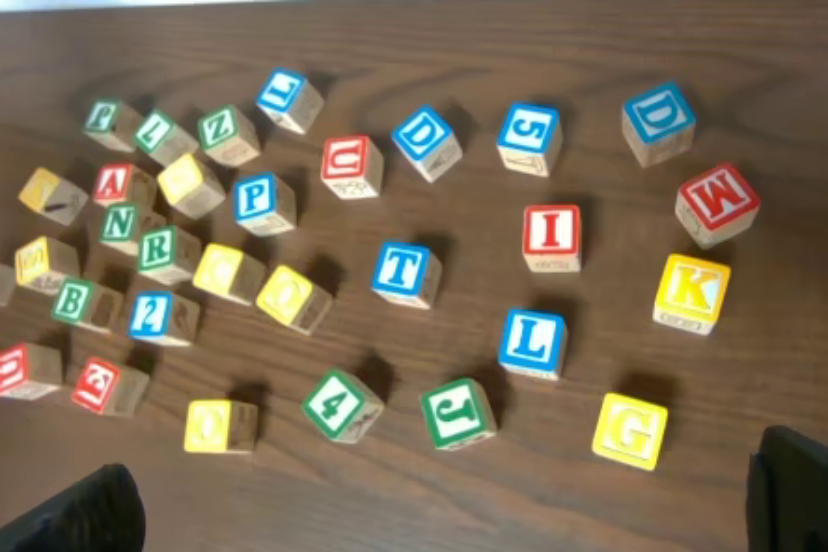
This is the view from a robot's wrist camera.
Would a left-to-right scan of this photo reach the red-lettered cube @ column 28, row 366 before the yellow cube @ column 629, row 435?
Options: no | yes
yes
Where should a robot be, left or right of the red-lettered cube @ column 28, row 366, to push it away from the side edge of the picture it's nearest?
Options: right | left
left
If horizontal pixel positions are counted from the image's right edge, is the yellow cube @ column 629, row 435's value smaller or larger than the gripper's?
Options: smaller | larger
smaller
